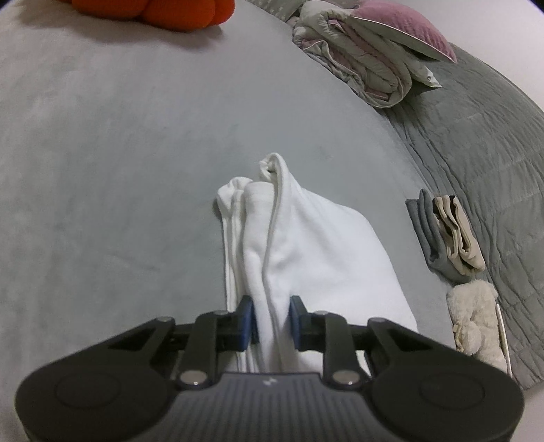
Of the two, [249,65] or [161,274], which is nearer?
[161,274]

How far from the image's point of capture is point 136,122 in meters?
0.185

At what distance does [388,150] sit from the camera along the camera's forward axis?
0.691 metres

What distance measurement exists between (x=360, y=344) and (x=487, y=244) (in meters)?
0.809

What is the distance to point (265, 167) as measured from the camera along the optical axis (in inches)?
7.57

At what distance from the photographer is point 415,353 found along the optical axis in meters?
0.062

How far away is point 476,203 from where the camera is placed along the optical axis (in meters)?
0.664

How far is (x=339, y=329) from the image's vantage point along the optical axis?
8.4cm

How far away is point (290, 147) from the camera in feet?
1.026

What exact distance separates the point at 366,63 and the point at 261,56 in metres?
0.618

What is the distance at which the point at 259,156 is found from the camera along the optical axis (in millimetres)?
263

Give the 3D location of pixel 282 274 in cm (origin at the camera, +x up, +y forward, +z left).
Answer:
(-3.0, 14.5, -0.6)

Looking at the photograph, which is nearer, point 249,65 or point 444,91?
point 249,65

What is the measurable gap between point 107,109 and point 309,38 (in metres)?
0.931

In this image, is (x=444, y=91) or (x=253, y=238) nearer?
(x=253, y=238)

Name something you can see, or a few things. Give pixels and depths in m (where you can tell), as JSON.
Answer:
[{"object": "pink pillow", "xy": [404, 24]}, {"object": "orange plush cushion", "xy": [150, 7]}, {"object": "folded white garment", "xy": [307, 245], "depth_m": 0.171}]

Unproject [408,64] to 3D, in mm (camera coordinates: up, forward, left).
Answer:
(668, 833, -569)
